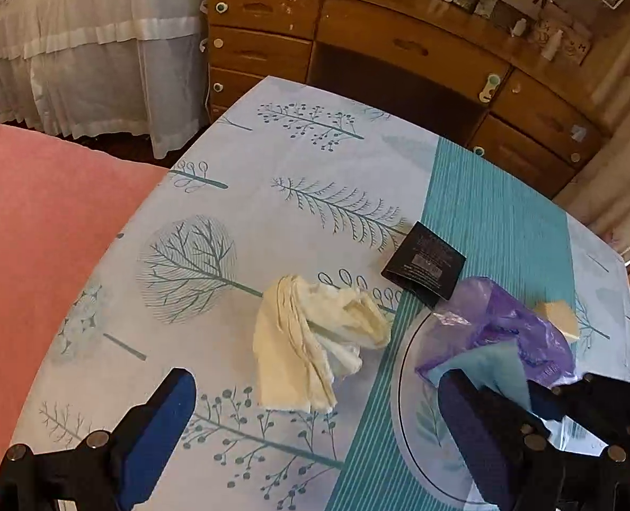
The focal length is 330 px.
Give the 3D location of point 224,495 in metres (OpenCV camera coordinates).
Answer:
(-0.060, 0.156, 0.165)

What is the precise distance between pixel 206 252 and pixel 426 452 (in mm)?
232

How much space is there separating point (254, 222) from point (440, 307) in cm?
17.1

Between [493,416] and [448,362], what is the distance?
0.411ft

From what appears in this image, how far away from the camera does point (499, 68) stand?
23.66 inches

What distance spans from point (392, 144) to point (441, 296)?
19.9cm

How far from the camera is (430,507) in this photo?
176 mm

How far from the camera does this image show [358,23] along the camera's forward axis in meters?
0.650

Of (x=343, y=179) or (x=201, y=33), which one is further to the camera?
(x=201, y=33)

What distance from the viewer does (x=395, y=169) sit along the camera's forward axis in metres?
0.339

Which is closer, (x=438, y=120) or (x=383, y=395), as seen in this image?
(x=383, y=395)

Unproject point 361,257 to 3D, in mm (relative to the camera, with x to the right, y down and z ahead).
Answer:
(39, 2, 274)

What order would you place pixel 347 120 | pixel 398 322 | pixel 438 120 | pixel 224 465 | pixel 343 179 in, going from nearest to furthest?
pixel 224 465 → pixel 398 322 → pixel 343 179 → pixel 347 120 → pixel 438 120

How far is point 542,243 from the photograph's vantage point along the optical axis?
332mm

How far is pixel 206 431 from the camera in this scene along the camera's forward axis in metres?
0.186

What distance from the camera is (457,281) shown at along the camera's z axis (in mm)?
261

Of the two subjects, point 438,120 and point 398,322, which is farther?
point 438,120

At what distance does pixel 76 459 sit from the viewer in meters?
0.055

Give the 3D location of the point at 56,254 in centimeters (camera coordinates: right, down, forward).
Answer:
(-36.4, -1.0, 35.6)

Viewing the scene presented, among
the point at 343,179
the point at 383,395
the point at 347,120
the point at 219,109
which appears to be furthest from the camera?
the point at 219,109

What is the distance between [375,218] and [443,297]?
0.097 meters

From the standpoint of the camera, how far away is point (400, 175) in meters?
0.336

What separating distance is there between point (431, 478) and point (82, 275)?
44.6 cm
